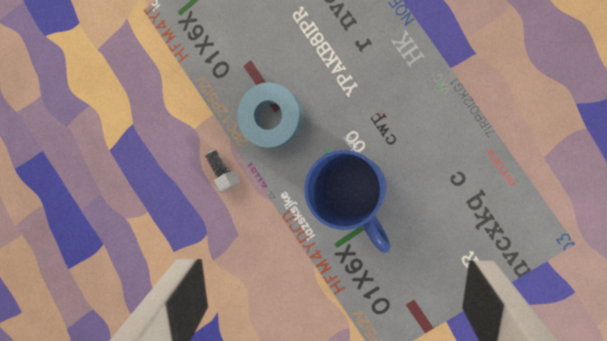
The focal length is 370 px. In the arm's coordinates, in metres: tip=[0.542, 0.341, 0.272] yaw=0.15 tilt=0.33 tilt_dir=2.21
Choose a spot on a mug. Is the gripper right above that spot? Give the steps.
Mug: pixel (347, 194)
Going straight down, the gripper lands at: (370, 222)
Offset right in the picture ≈ -0.031 m
Offset up in the picture ≈ 0.022 m
Picture right, in the arm's axes = (cos(yaw), sin(yaw)) = (cos(0.15), sin(0.15)) = (0.989, 0.149)
Picture up, in the arm's axes = (-sin(yaw), cos(yaw)) = (-0.149, 0.989)
Move = offset right * picture right + offset up * picture up = -0.031 * (0.989, 0.149) + 0.022 * (-0.149, 0.989) = (-0.034, 0.017) m
Goal = tip + move = (0.542, 0.341) + (-0.034, 0.017) = (0.508, 0.358) m
Length of the move = sqrt((-0.034)^2 + 0.017^2) = 0.038 m
Lined up (within 0.02 m)? 0.038 >= 0.02, so no
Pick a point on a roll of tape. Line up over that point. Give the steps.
Roll of tape: pixel (255, 108)
Going straight down, the gripper lands at: (370, 222)
Offset right in the picture ≈ -0.131 m
Offset up in the picture ≈ 0.116 m
Picture right, in the arm's axes = (cos(yaw), sin(yaw)) = (cos(0.15), sin(0.15)) = (0.989, 0.149)
Picture up, in the arm's axes = (-sin(yaw), cos(yaw)) = (-0.149, 0.989)
Move = offset right * picture right + offset up * picture up = -0.131 * (0.989, 0.149) + 0.116 * (-0.149, 0.989) = (-0.147, 0.095) m
Goal = tip + move = (0.542, 0.341) + (-0.147, 0.095) = (0.395, 0.436) m
Length of the move = sqrt((-0.147)^2 + 0.095^2) = 0.175 m
Already lined up (within 0.02 m)? 0.175 >= 0.02, so no
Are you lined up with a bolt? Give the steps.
Bolt: pixel (222, 173)
Going straight down, the gripper lands at: (370, 222)
Offset right in the picture ≈ -0.171 m
Offset up in the picture ≈ 0.044 m
Picture right, in the arm's axes = (cos(yaw), sin(yaw)) = (cos(0.15), sin(0.15)) = (0.989, 0.149)
Picture up, in the arm's axes = (-sin(yaw), cos(yaw)) = (-0.149, 0.989)
Move = offset right * picture right + offset up * picture up = -0.171 * (0.989, 0.149) + 0.044 * (-0.149, 0.989) = (-0.176, 0.018) m
Goal = tip + move = (0.542, 0.341) + (-0.176, 0.018) = (0.366, 0.359) m
Length of the move = sqrt((-0.176)^2 + 0.018^2) = 0.177 m
Lined up (within 0.02 m)? 0.177 >= 0.02, so no
